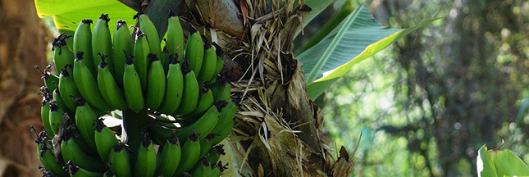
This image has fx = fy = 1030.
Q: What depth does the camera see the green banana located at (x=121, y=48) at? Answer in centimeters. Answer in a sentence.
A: The green banana located at (x=121, y=48) sits 189.5cm from the camera.
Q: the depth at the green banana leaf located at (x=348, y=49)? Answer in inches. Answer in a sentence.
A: The green banana leaf located at (x=348, y=49) sits 112.8in from the camera.
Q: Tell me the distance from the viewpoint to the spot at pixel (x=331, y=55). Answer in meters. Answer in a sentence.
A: The camera sees the spot at pixel (x=331, y=55) at a depth of 2.832m.
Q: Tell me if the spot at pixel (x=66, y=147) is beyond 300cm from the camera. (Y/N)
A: N
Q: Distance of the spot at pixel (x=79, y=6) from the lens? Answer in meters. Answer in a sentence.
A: The spot at pixel (x=79, y=6) is at a depth of 2.376m.
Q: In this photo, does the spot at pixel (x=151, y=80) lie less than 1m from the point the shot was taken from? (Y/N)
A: N
